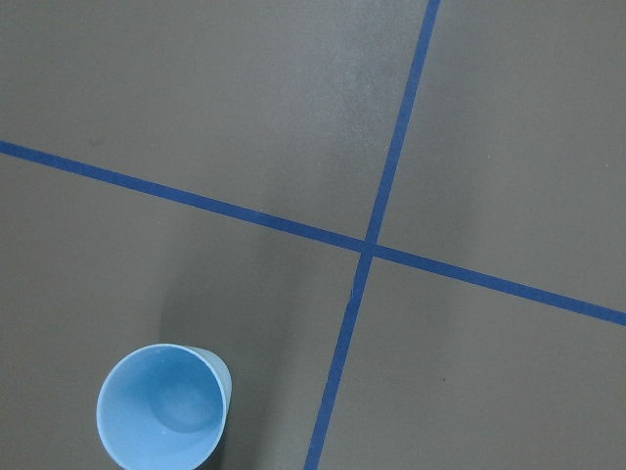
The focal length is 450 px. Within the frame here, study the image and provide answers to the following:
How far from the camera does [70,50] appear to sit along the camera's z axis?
392 millimetres

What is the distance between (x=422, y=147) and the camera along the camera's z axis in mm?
387

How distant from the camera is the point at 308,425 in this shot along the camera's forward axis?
351mm

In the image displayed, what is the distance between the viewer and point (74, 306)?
35.9 centimetres

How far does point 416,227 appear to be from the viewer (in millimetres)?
377

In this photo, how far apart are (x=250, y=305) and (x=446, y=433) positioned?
0.18 meters

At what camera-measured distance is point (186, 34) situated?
39.7 centimetres

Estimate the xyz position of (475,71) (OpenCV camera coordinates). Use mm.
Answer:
(144, -143, 398)

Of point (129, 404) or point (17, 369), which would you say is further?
point (17, 369)

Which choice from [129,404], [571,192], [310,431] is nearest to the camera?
[129,404]

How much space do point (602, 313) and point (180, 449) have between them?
0.34m

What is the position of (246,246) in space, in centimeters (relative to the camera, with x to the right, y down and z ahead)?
(-5.4, 1.1, 37.0)

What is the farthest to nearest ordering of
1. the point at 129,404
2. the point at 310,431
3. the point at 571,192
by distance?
the point at 571,192
the point at 310,431
the point at 129,404

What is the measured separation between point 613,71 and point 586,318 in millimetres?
222

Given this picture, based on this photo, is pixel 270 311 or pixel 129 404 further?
pixel 270 311

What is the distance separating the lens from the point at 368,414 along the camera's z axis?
353 millimetres

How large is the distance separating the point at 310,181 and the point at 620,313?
278 mm

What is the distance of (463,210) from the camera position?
0.38 m

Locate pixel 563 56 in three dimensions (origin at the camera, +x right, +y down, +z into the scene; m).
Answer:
(0.224, -0.159, 0.403)

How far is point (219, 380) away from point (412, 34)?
1.080 ft

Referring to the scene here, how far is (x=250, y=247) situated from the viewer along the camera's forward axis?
0.37 meters

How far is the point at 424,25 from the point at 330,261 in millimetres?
229

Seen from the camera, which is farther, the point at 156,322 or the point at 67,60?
the point at 67,60
